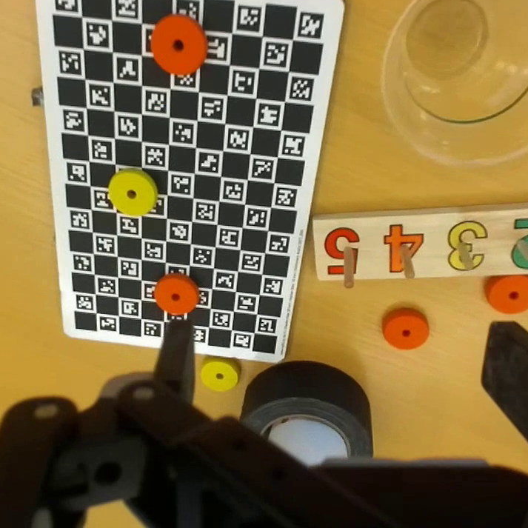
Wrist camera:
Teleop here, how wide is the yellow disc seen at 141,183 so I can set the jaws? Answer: 1.5 in
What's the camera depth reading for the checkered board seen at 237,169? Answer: 15.7 in
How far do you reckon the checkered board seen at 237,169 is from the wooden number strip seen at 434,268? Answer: 6.6 in
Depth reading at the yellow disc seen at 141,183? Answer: 15.8 in
